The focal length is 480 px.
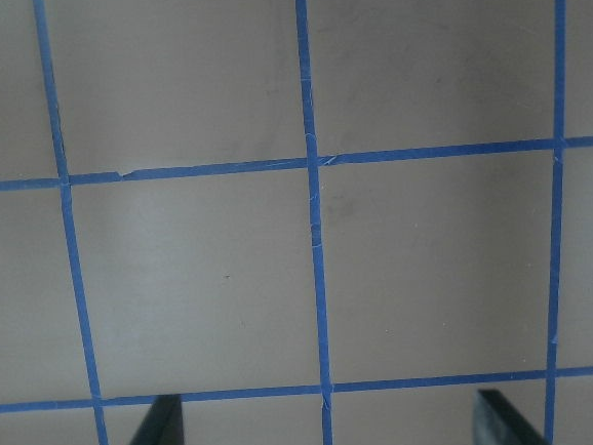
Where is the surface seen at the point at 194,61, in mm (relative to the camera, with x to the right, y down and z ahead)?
(-96, -152, 451)

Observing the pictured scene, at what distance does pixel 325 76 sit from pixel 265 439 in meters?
0.385

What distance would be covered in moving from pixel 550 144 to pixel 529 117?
33mm

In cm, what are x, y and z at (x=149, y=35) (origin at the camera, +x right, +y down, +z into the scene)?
(-13.8, -17.5, 44.7)

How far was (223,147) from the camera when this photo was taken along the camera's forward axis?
0.465m

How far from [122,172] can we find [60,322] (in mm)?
173

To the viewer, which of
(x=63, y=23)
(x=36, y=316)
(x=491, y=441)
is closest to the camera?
(x=491, y=441)

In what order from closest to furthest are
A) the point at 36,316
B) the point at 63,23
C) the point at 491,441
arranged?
the point at 491,441 → the point at 63,23 → the point at 36,316

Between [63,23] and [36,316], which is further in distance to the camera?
[36,316]

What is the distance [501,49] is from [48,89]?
0.430 metres

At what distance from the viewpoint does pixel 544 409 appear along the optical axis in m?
0.512

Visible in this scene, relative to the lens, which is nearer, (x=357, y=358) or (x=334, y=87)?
(x=334, y=87)

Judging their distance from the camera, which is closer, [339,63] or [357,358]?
[339,63]

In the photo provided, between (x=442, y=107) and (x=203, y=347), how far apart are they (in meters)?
0.340

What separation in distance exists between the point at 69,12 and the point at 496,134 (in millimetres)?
419

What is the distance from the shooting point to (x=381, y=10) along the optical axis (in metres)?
0.445

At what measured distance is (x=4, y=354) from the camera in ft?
1.635

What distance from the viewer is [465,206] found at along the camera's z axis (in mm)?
475

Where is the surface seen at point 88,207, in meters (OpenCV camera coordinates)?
(-0.207, -0.015, 0.473)

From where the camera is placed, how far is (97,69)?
0.452 meters

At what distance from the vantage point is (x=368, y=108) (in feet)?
1.507

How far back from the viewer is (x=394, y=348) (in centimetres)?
50.0

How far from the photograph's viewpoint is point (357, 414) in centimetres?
51.2
